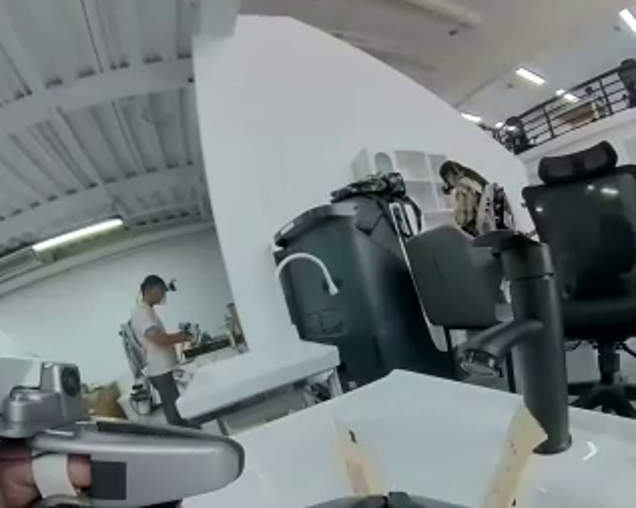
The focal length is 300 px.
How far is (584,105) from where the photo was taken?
13.503ft

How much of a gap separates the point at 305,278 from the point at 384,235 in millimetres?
407

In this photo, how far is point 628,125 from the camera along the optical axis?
3264 millimetres

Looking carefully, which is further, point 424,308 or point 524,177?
point 524,177

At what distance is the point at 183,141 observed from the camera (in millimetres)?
3200

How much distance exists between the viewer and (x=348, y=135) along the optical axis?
268.5 cm

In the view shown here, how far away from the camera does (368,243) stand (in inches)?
50.23

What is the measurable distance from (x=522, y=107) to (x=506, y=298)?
20.647ft

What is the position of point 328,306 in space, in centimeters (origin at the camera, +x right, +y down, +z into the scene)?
(4.1, 22.7, 134.1)

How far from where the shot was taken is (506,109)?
553.1cm

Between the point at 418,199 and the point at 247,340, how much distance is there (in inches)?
80.46

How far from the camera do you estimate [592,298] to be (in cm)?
86.5

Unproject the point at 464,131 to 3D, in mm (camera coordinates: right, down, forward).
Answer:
(1648, -1546, 3402)

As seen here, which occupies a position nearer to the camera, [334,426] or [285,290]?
[334,426]

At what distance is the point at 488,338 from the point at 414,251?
43.61 inches

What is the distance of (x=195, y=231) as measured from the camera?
4.537m

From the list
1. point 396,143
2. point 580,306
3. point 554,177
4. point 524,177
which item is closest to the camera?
point 580,306

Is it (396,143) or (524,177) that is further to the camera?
(524,177)

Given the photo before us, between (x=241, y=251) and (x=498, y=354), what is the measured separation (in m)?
1.574

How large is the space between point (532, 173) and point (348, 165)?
4421mm

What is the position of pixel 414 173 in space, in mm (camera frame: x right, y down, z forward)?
(875, -788, 2843)

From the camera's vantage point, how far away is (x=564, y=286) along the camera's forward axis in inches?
37.40

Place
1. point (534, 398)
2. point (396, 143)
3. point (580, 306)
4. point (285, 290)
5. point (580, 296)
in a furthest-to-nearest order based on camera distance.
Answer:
1. point (396, 143)
2. point (285, 290)
3. point (580, 296)
4. point (580, 306)
5. point (534, 398)
